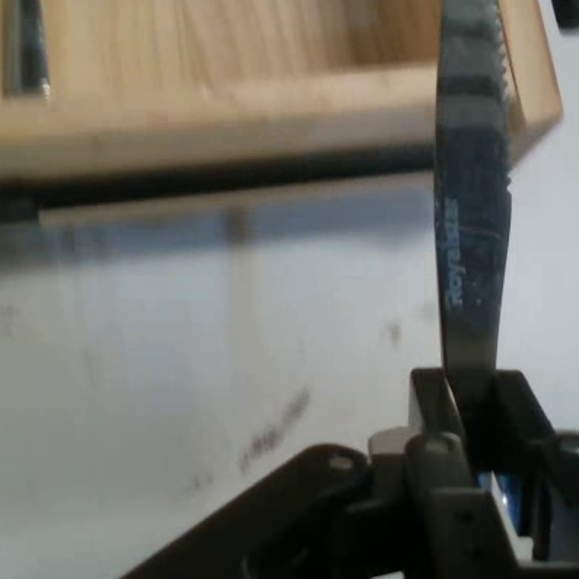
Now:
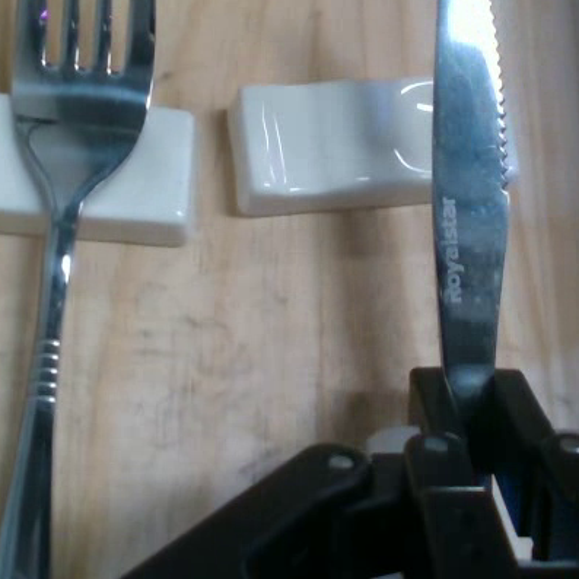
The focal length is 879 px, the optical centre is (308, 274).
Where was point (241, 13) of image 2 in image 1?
out of view
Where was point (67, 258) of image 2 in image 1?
out of view
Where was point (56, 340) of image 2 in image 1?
out of view
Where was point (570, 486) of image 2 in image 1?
on the gripper
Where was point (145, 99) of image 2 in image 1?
out of view
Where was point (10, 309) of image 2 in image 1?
out of view
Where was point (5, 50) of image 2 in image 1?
out of view
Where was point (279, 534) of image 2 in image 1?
on the gripper
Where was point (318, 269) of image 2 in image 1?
out of view
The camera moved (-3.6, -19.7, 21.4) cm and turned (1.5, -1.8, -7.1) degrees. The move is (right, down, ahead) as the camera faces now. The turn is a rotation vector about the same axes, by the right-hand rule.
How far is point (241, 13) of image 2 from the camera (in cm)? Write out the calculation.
Same point in image 1: out of view, so can't triangulate
Depth ≈ 25.3 cm
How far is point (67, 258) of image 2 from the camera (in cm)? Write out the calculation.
Same point in image 1: out of view, so can't triangulate
Depth ≈ 21.8 cm
